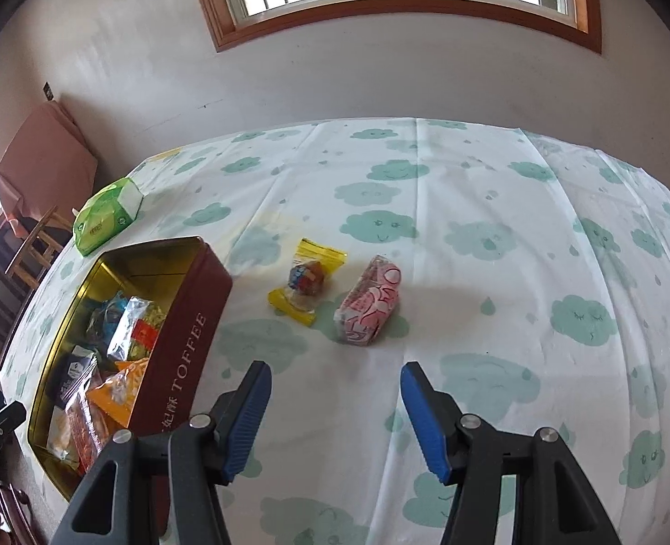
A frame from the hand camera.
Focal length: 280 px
- Camera-to-surface at (481, 232) range?
A: 0.37 metres
B: 0.22 metres
- B
- How much larger is the depth of the surface at (543, 109) than that of the surface at (354, 370)?
A: 0.25 metres
B: 0.54 metres
C: 1.18 metres
- B
- distance from camera to the surface at (156, 463)?
A: 0.05 metres
B: 0.03 metres
- A
- Camera distance of the surface at (505, 370)?
A: 0.24 metres
B: 0.15 metres
- B
